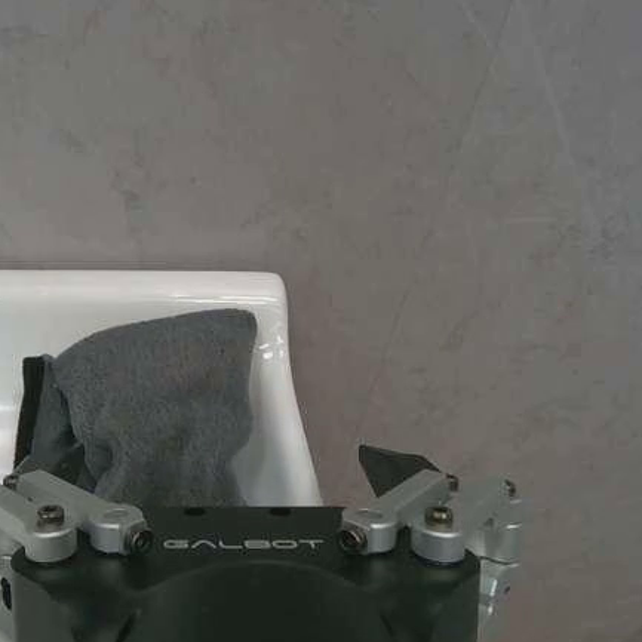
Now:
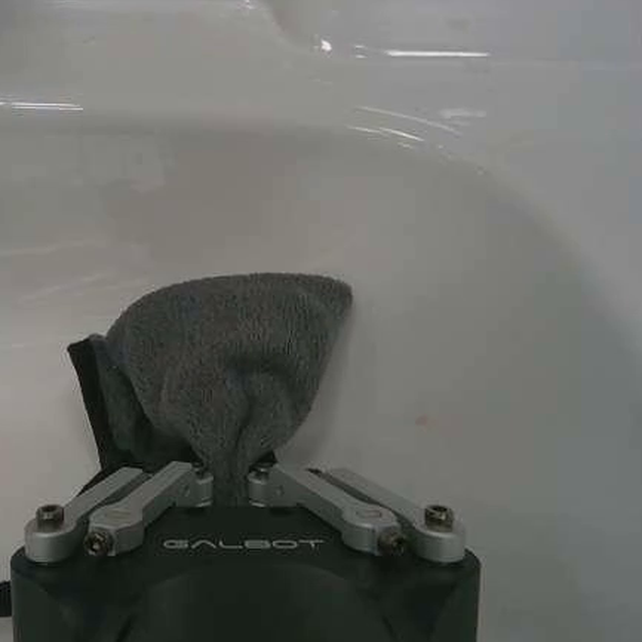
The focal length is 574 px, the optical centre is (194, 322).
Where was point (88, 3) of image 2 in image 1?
out of view
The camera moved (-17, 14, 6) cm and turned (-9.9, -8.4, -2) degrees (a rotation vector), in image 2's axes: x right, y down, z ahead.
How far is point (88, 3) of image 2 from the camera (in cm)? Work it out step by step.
In image 1: out of view, so can't triangulate
Depth by eye: about 23.9 cm
